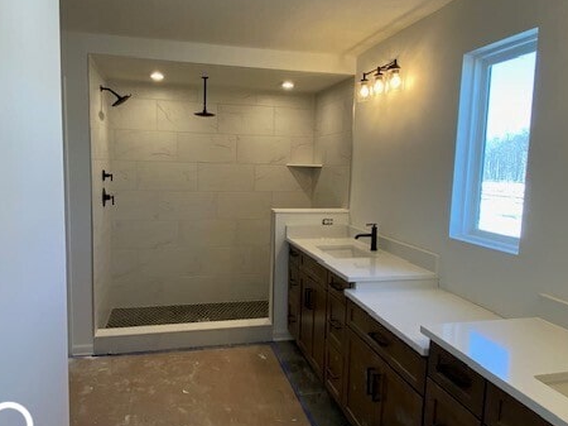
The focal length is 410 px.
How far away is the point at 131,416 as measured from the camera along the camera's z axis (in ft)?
7.67

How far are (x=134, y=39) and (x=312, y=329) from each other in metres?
2.42

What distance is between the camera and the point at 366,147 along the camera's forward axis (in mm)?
3130

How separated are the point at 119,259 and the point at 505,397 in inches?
143

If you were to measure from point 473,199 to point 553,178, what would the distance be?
0.57 m

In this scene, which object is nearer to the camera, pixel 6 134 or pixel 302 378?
pixel 6 134

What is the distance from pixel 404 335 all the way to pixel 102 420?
1783mm

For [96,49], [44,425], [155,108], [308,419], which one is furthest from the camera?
[155,108]

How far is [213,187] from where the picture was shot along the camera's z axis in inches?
166

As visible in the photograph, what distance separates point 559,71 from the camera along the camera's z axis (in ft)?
5.33

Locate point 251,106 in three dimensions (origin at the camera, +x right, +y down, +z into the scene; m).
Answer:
(-0.34, -1.10, 4.22)

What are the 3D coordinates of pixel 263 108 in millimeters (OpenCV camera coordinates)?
(-225, -1098, 4247)

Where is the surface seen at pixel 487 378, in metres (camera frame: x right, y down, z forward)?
(0.61, 0.50, 1.25)

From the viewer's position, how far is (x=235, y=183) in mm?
4283

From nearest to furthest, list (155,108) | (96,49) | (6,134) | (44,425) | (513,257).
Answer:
(6,134) → (44,425) → (513,257) → (96,49) → (155,108)

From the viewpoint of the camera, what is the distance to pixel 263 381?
2.78m

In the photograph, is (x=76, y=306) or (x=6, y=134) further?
(x=76, y=306)

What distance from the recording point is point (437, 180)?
233cm

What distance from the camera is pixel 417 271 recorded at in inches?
92.8

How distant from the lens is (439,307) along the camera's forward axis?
199 cm

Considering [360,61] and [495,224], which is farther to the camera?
[360,61]

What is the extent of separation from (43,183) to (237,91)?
2878 mm

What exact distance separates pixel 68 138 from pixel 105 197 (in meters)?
0.75
